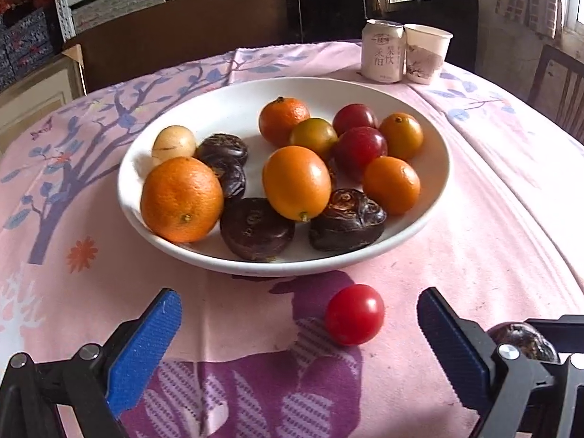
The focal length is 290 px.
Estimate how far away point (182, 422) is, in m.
0.105
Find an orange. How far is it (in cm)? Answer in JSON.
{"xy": [183, 197], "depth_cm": 13.5}
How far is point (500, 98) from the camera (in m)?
0.331
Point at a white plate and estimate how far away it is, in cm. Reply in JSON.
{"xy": [230, 109], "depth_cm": 29.0}
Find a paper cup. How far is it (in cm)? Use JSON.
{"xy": [427, 43], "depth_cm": 32.9}
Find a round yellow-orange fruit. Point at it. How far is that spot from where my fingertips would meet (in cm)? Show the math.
Where the fingertips would meet: pixel (298, 286), depth ≈ 13.1 cm
Round yellow-orange fruit: pixel (296, 178), depth ≈ 14.1 cm
Forward = object depth − fingertip depth = 14.1 − 13.1 = 1.0 cm
Right of the fingertips ≈ -0.1 cm
Down from the fingertips ≈ -5.1 cm
Total distance = √(forward² + right² + down²) = √(1.0² + (-0.1)² + (-5.1)²) = 5.2 cm
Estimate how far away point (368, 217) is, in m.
0.153
